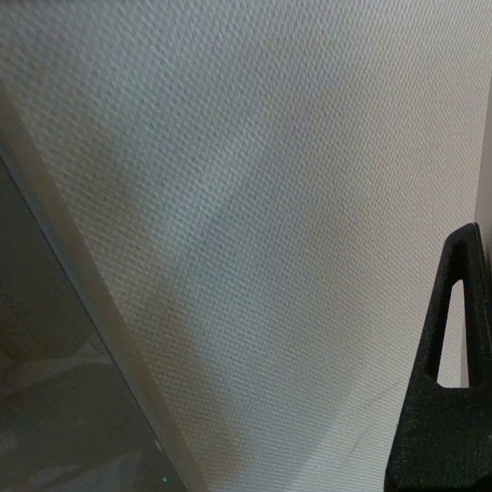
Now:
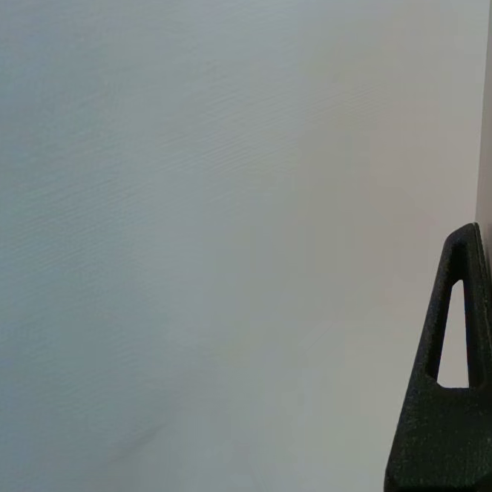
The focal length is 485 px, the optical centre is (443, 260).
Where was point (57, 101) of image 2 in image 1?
[358, 76]
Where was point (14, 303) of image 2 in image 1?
[291, 256]
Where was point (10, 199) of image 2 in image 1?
[309, 162]
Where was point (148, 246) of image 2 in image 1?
[388, 217]
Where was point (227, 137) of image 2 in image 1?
[463, 122]
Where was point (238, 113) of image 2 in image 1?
[476, 100]
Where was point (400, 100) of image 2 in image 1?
out of view
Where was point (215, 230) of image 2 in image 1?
[436, 208]
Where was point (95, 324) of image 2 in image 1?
[337, 284]
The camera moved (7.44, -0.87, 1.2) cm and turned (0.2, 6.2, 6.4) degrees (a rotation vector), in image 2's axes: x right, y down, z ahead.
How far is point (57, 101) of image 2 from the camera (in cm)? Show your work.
In image 1: (358, 76)
Lens distortion: too large to triangulate
Depth by eye ≈ 16.4 cm
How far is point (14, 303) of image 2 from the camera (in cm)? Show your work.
In image 1: (291, 256)
Lens distortion: too large to triangulate
Depth by eye ≈ 17.1 cm
